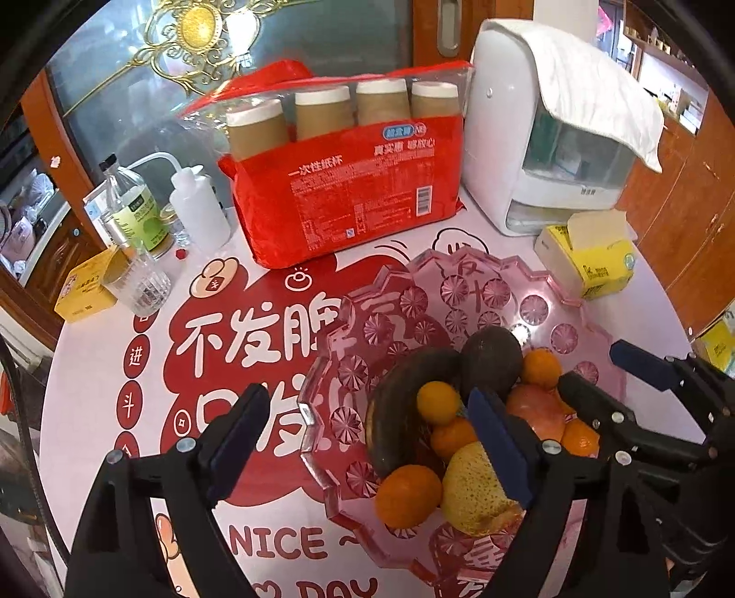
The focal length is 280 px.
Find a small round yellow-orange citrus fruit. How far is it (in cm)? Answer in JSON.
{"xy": [437, 401], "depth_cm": 19.4}
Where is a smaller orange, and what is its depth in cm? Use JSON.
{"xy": [580, 439], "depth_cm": 14.9}
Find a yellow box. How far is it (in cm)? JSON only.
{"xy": [588, 271], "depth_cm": 25.0}
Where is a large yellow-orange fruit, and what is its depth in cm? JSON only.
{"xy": [409, 495], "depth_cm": 13.5}
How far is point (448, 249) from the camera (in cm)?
33.7
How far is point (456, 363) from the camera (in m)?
0.22
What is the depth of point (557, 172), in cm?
24.6
